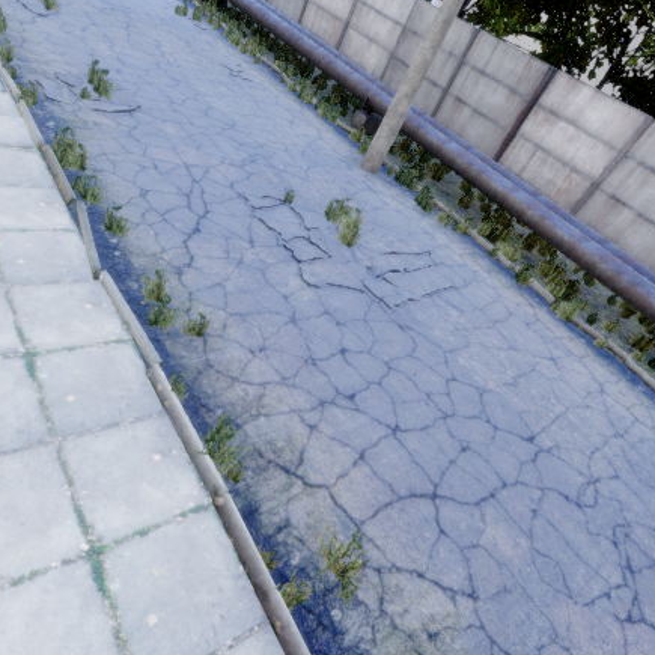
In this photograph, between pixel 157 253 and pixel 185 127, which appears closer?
pixel 157 253

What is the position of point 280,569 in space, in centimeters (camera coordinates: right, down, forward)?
(-39, 197, 393)

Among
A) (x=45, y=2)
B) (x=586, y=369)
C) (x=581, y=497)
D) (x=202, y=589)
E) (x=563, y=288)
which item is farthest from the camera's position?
(x=45, y=2)

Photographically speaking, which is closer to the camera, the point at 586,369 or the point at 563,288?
the point at 586,369

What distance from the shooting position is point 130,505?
3.78 m

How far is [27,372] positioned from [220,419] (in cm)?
179

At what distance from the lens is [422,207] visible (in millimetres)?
11915

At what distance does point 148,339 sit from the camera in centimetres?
493

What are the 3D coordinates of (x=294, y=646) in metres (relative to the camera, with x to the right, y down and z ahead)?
(-0.25, 2.26, 3.45)

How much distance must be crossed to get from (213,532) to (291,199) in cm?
660

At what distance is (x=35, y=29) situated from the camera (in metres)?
10.5

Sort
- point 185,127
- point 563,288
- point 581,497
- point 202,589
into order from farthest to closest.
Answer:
point 563,288
point 185,127
point 581,497
point 202,589

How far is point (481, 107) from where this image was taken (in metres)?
15.2

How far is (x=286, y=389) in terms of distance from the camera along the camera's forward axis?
547 centimetres

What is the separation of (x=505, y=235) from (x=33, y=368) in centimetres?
1114

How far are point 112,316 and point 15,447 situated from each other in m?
1.80

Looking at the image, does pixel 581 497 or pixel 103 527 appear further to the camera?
pixel 581 497

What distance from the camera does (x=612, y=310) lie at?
39.7 feet

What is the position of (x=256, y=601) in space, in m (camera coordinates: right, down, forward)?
(-0.55, 2.08, 3.68)

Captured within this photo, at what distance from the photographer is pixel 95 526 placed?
355cm

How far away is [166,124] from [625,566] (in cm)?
1026

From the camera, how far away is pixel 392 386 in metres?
6.32

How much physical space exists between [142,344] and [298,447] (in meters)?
1.95
